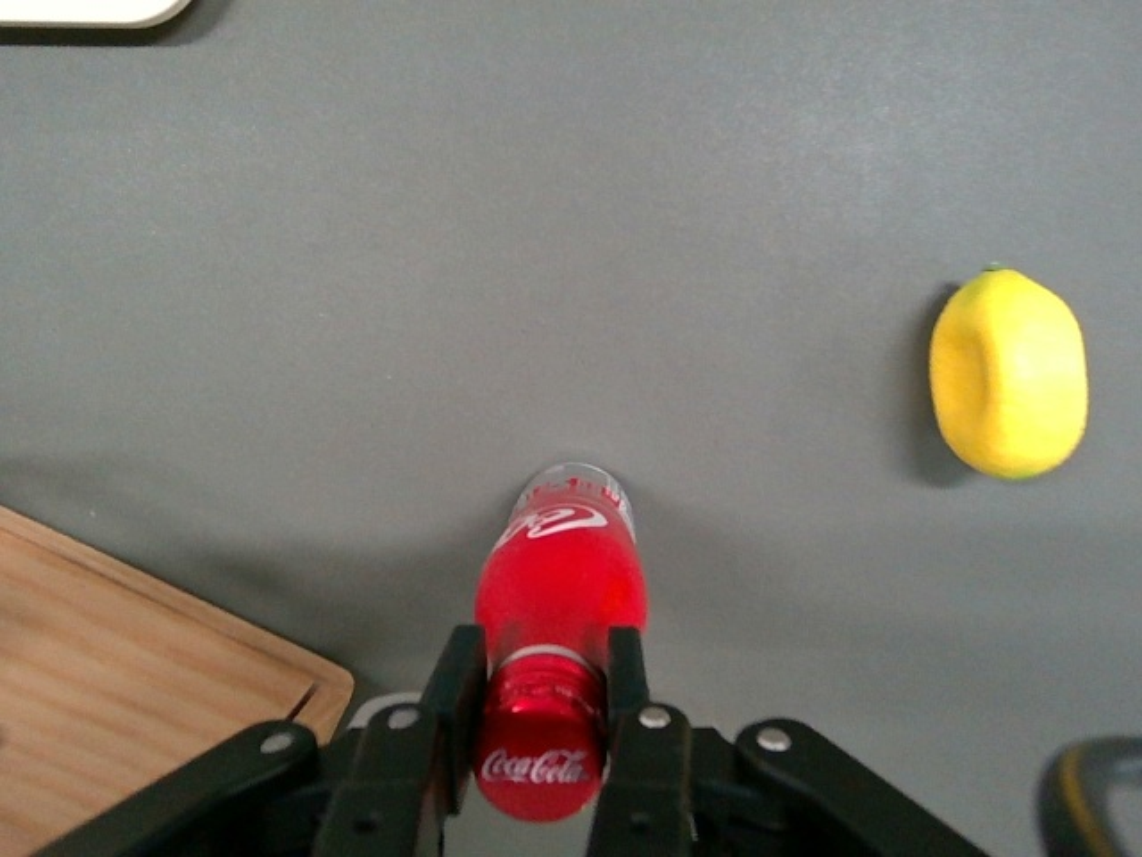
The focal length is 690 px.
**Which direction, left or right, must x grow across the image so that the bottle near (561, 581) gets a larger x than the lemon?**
left

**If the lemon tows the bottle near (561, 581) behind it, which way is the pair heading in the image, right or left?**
right

